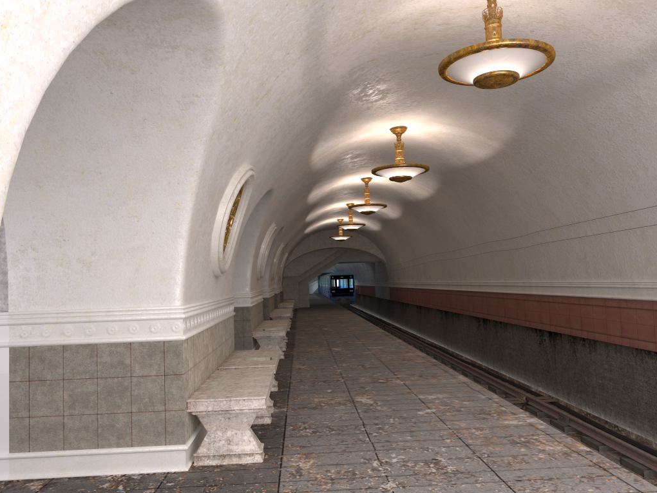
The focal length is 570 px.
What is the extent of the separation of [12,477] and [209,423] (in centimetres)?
146

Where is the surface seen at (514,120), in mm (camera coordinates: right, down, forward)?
(2759, -1859, 8455)

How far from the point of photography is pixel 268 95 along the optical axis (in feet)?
16.7

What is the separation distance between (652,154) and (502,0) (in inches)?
111

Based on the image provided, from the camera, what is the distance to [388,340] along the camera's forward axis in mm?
12860

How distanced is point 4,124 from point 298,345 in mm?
11235

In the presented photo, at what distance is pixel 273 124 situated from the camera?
5.99 metres

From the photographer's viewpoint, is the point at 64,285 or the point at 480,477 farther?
the point at 64,285

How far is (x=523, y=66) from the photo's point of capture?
4.93 metres

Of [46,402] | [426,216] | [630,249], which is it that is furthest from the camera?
[426,216]

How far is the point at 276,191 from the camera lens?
947 centimetres

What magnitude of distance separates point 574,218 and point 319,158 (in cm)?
445

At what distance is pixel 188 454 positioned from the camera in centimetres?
440

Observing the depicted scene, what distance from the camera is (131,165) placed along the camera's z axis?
13.7 ft

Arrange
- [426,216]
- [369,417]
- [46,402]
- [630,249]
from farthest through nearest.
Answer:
[426,216], [630,249], [369,417], [46,402]

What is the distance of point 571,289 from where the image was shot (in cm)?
986

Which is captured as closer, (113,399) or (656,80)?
(113,399)

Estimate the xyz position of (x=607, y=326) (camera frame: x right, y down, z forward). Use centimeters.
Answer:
(428, 122, 875)

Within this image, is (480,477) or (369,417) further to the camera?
(369,417)

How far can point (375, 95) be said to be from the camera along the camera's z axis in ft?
25.7

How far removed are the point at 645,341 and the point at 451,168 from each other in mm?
5399

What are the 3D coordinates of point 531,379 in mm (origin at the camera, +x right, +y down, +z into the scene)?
(4258, 2794, 11969)

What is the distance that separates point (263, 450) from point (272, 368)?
4.08 ft
